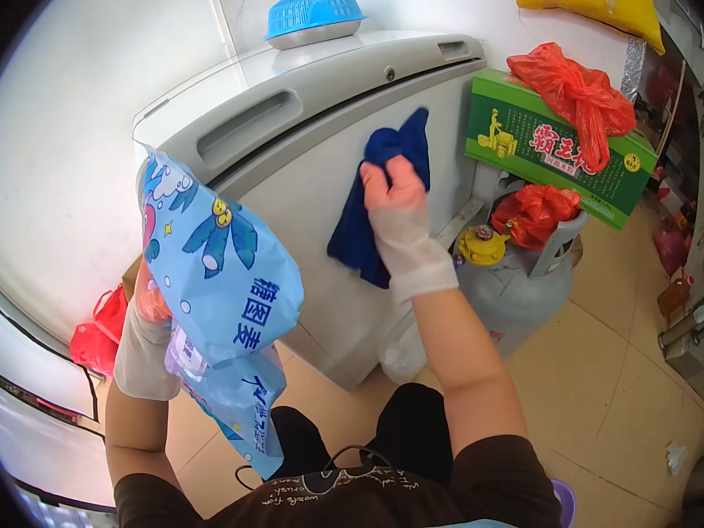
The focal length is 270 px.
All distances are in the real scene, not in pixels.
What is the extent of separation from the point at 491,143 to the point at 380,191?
27.7 cm

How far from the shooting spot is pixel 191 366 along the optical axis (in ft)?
0.59

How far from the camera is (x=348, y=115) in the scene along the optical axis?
26.1 centimetres

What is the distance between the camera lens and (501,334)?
54.5cm

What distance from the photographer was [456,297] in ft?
1.01

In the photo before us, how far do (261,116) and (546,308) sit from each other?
59.7 centimetres

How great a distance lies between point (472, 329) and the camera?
0.947 feet

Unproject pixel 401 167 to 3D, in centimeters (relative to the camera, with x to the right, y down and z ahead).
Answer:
(5.7, -11.3, 29.9)

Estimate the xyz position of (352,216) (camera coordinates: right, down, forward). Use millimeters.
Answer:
(1, -60, 334)

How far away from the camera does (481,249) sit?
41.0 centimetres

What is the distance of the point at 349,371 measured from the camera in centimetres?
74.7

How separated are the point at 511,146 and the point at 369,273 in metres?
0.34

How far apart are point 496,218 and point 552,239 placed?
146 mm

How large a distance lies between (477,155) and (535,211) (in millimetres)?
154

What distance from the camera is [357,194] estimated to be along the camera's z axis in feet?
1.06

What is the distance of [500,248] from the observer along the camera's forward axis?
406 millimetres

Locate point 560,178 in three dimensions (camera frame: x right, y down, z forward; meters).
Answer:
(0.355, -0.150, 0.345)
